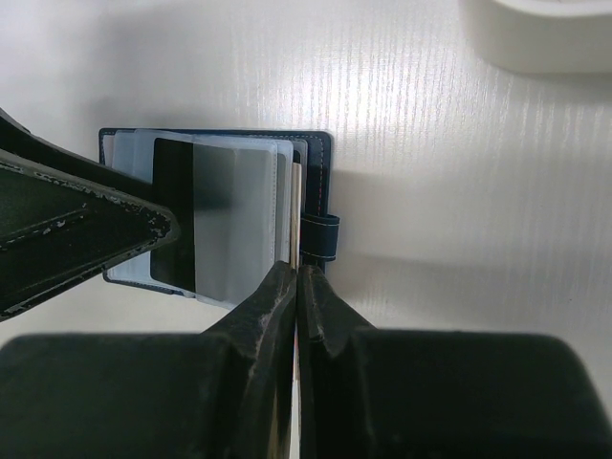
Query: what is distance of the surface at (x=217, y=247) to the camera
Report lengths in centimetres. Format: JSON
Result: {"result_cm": 20.7}
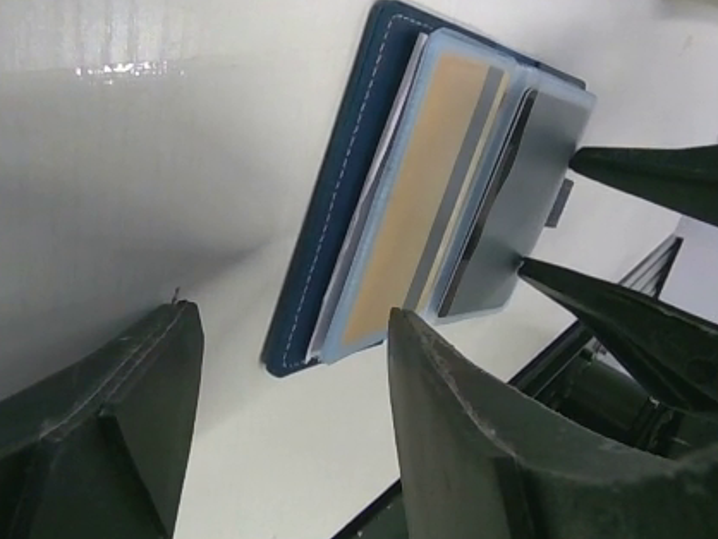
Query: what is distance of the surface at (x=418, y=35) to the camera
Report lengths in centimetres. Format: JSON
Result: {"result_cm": 16.9}
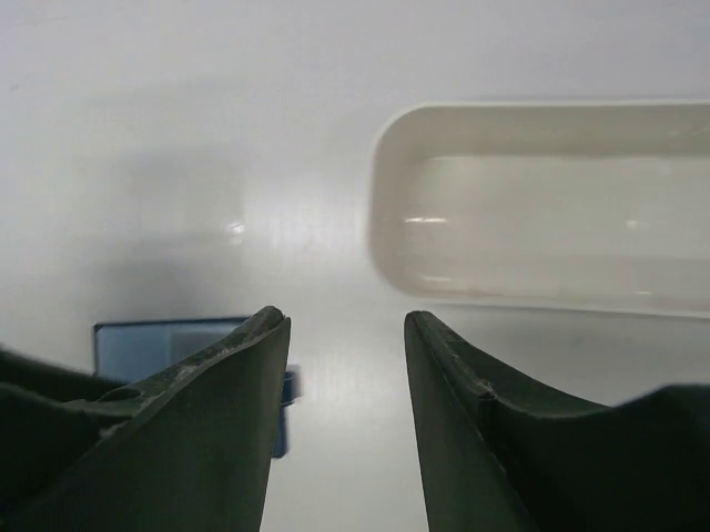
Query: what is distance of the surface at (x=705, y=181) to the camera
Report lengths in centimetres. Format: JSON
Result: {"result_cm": 25.9}
